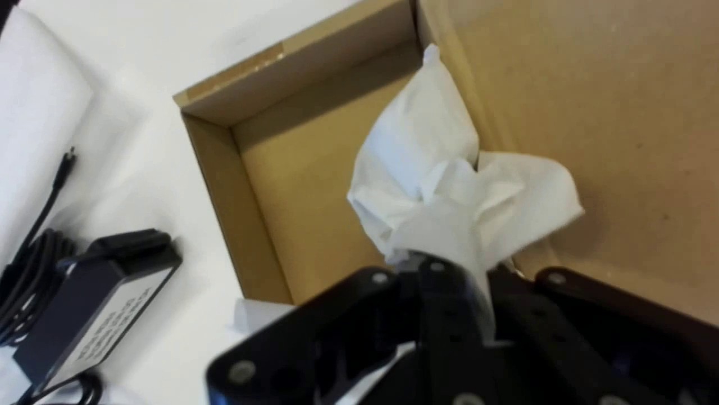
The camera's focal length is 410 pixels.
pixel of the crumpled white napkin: <416, 140>
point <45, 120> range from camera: 25 centimetres
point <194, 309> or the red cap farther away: No red cap in this image
